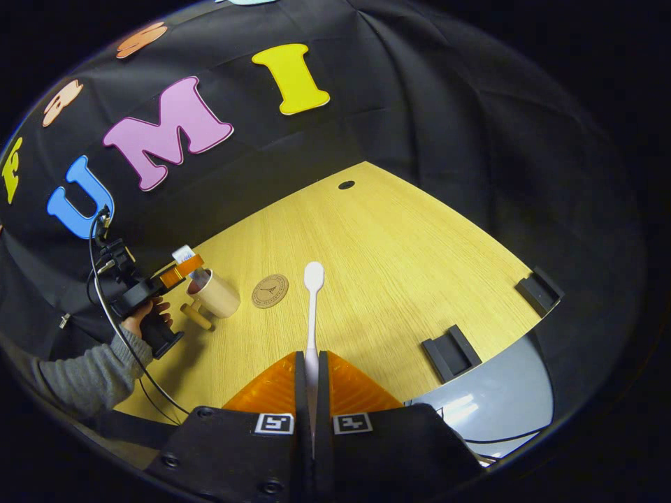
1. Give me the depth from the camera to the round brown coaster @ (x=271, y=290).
43.0 centimeters
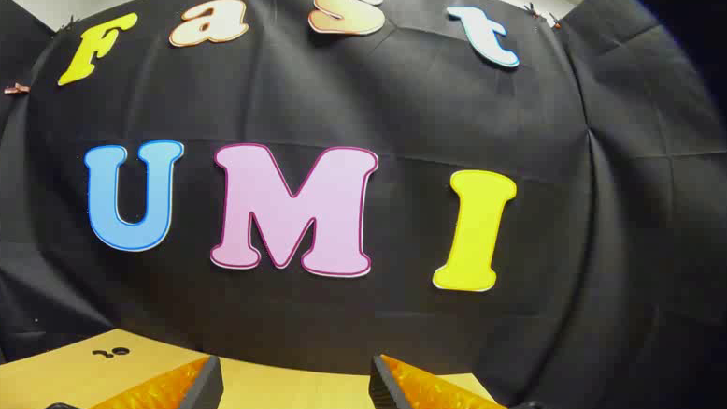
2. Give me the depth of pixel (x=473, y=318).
66.0 centimeters
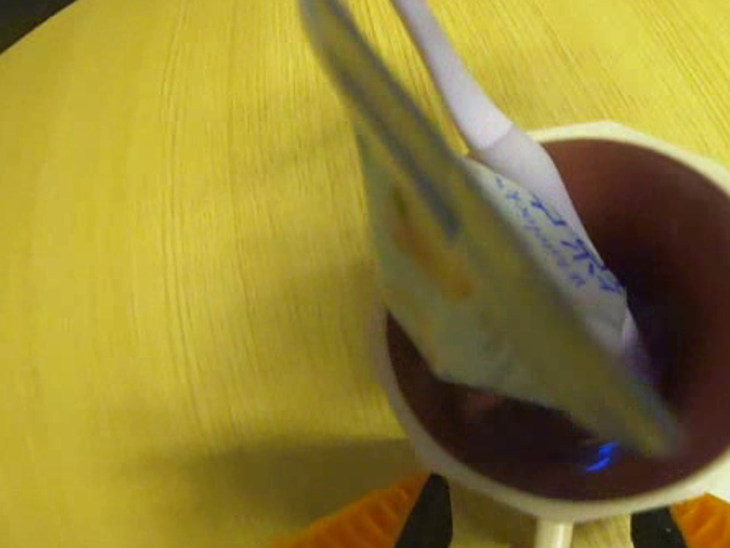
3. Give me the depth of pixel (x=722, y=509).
9.5 centimeters
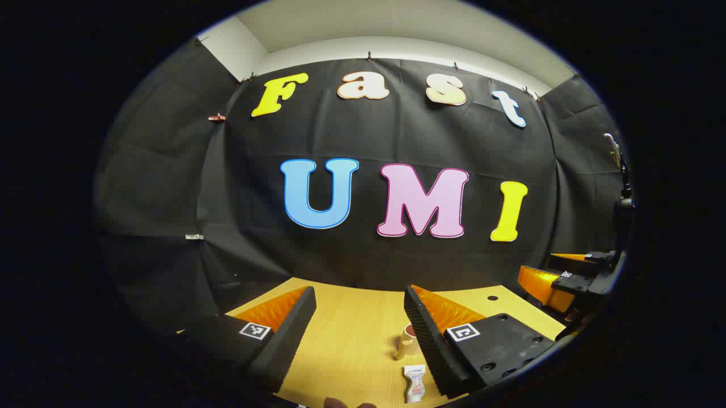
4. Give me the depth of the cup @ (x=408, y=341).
31.1 centimeters
